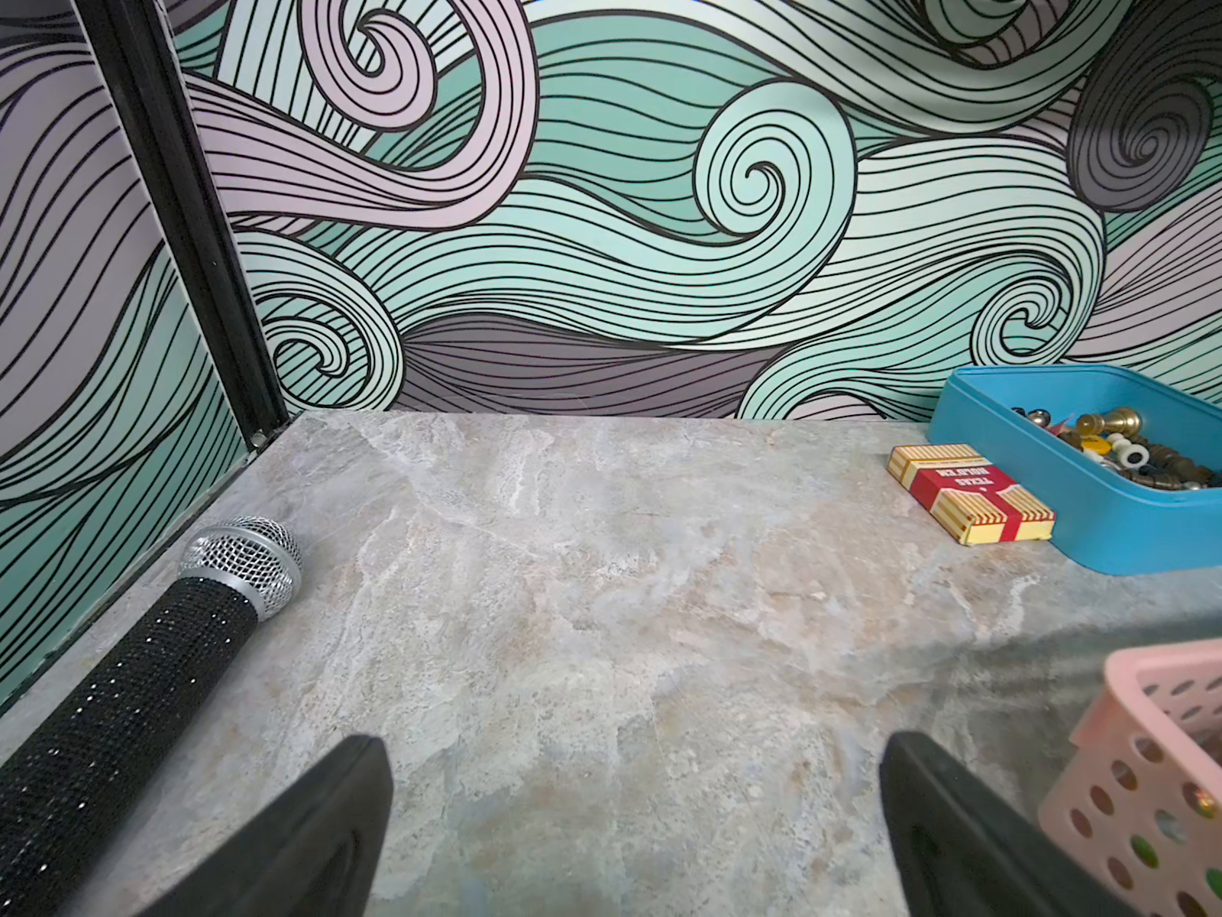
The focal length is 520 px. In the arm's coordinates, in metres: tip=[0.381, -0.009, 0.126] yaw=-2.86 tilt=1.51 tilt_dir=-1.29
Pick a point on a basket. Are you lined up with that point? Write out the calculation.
Basket: at (1200, 711)
Going straight down, the gripper lands: below the image
Error right in the image ≈ 0.212 m
Error up in the image ≈ 0.064 m
Image right, in the arm's axes = (cos(yaw), sin(yaw)) = (cos(-2.86), sin(-2.86)) = (-0.961, -0.278)
Image up, in the arm's axes = (-sin(yaw), cos(yaw)) = (0.278, -0.961)
Move = error right * image right + error up * image up = 0.212 * (-0.961, -0.278) + 0.064 * (0.278, -0.961) = (-0.186, -0.120) m
Goal = tip + move = (0.381, -0.009) + (-0.186, -0.120) = (0.195, -0.129) m
Length of the move = sqrt((-0.186)^2 + (-0.120)^2) = 0.221 m
Lined up (within 0.02 m)? 0.221 >= 0.02, so no
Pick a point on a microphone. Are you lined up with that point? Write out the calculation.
Microphone: at (85, 781)
Going straight down, the gripper lands: below the image
Error right in the image ≈ -0.182 m
Error up in the image ≈ 0.041 m
Image right, in the arm's axes = (cos(yaw), sin(yaw)) = (cos(-2.86), sin(-2.86)) = (-0.961, -0.278)
Image up, in the arm's axes = (-sin(yaw), cos(yaw)) = (0.278, -0.961)
Move = error right * image right + error up * image up = -0.182 * (-0.961, -0.278) + 0.041 * (0.278, -0.961) = (0.186, 0.011) m
Goal = tip + move = (0.381, -0.009) + (0.186, 0.011) = (0.567, 0.002) m
Length of the move = sqrt(0.186^2 + 0.011^2) = 0.186 m
Lined up (within 0.02 m)? 0.186 >= 0.02, so no
